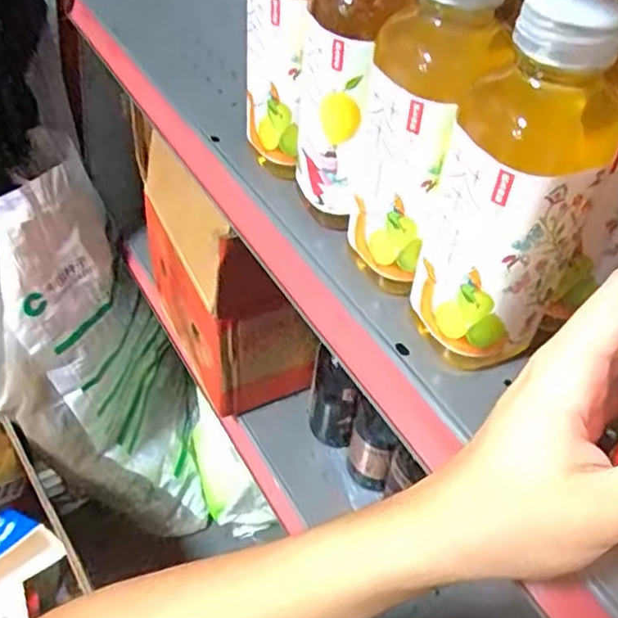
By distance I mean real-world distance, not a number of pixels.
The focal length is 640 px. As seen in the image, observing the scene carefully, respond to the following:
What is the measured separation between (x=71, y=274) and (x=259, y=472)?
1.153ft

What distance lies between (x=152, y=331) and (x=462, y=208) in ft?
2.773

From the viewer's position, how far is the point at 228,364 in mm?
638

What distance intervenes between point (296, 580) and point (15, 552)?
0.687 meters

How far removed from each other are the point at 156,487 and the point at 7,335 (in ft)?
1.048

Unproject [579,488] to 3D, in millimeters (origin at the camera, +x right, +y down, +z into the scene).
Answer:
(99, 66, 232)

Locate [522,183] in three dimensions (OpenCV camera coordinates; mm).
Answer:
(87, -51, 256)

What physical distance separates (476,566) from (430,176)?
179 millimetres

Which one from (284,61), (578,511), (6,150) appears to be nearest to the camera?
(578,511)

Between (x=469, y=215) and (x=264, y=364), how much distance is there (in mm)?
414

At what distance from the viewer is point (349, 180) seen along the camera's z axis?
0.384 meters

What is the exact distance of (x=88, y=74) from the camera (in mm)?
842

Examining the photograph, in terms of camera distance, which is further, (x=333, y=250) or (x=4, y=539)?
(x=4, y=539)

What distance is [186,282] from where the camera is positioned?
0.672 meters

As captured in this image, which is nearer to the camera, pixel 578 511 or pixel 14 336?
pixel 578 511

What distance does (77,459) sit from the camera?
2.916 ft

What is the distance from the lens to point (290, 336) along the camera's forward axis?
2.065ft

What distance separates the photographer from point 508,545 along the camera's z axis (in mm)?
242

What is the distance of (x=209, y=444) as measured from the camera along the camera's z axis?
103.5 cm

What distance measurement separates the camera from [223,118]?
54.2cm

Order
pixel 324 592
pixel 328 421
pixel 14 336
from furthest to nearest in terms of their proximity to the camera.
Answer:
1. pixel 14 336
2. pixel 328 421
3. pixel 324 592

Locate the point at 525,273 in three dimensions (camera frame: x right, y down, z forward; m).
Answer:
(0.100, -0.016, 0.291)

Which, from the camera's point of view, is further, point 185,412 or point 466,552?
point 185,412
